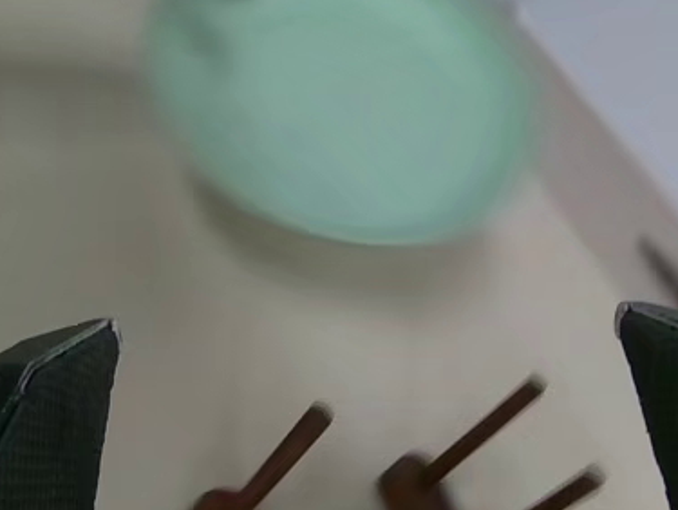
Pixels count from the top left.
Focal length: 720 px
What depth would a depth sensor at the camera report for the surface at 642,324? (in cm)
9.8
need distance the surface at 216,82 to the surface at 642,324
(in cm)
29.2
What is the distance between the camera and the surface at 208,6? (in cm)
35.8
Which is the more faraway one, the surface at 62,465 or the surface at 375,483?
surface at 375,483
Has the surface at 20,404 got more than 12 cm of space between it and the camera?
no
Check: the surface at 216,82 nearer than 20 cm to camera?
no
